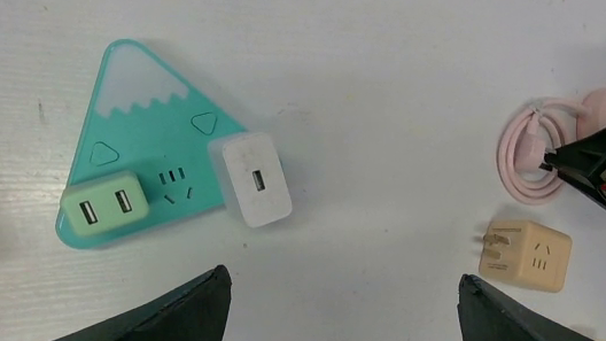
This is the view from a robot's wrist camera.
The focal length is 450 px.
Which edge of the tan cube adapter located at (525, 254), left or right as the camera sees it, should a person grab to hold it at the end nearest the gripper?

left

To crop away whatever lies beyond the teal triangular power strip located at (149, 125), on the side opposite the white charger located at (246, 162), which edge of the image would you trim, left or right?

left

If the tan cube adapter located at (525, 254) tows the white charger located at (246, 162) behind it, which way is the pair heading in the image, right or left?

right

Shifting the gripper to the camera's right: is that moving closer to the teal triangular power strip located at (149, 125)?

no

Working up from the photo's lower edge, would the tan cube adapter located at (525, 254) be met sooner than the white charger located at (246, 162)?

yes

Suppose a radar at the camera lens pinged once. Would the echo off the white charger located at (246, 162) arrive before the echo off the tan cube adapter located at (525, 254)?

yes

